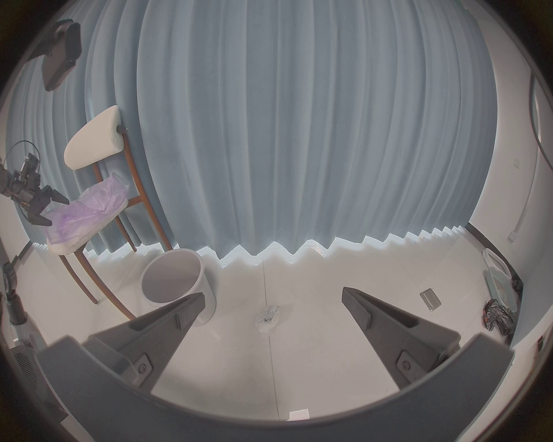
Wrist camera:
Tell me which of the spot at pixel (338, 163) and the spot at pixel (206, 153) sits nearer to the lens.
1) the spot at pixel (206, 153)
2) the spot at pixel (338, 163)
1)

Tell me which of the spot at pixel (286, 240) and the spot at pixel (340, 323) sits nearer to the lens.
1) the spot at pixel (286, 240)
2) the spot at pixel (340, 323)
2)

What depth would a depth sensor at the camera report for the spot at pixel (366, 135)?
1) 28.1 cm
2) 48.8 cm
2)

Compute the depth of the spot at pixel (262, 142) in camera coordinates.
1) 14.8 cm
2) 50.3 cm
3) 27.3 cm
2)

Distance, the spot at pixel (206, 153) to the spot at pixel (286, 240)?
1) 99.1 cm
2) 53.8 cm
2)

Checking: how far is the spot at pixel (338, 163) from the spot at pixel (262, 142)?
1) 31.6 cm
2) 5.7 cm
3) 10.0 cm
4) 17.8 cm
1)

